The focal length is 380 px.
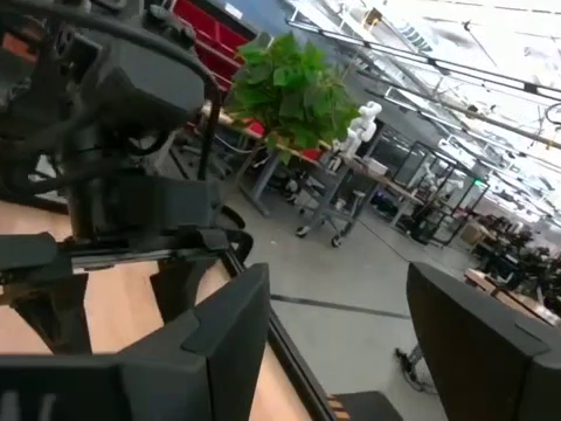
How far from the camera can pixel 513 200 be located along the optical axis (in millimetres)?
4570

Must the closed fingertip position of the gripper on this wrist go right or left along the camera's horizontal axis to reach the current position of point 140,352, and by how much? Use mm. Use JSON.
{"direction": "left", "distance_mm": 38}

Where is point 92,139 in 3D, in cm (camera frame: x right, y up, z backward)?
(-13.2, 5.0, -27.2)

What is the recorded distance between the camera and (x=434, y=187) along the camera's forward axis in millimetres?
5010

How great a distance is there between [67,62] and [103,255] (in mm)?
144

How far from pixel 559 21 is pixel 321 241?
3.106 m

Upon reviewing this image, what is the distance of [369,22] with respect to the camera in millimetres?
4739

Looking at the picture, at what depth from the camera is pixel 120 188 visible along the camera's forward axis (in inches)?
10.22

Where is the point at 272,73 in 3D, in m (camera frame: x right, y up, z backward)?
(-0.010, 0.194, -0.534)

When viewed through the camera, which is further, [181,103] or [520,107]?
[520,107]

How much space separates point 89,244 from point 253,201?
12.590ft

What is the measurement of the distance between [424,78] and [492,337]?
5.366 metres

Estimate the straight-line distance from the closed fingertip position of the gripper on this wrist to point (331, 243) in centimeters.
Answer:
425.8

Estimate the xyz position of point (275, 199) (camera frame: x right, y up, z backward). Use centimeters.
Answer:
(-5.7, 13.7, -471.3)

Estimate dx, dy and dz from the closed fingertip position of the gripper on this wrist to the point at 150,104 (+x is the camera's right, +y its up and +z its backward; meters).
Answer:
(-0.095, 0.083, -0.124)

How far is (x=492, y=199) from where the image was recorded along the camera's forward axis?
4.695 m

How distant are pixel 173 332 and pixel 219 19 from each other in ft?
13.663

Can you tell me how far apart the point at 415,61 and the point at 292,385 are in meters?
5.016

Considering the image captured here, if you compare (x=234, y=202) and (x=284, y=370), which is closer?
(x=284, y=370)

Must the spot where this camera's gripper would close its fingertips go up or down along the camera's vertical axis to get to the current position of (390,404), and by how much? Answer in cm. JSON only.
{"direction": "down", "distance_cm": 111.3}

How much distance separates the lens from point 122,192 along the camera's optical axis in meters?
0.258

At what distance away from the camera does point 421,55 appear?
4608 millimetres

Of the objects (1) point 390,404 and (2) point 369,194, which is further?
(2) point 369,194

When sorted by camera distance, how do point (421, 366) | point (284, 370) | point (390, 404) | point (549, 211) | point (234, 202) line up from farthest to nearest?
point (549, 211)
point (234, 202)
point (421, 366)
point (390, 404)
point (284, 370)

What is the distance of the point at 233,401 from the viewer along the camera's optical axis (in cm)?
7.2

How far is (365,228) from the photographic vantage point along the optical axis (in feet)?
17.601

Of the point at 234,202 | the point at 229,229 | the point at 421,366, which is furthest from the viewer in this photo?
the point at 234,202
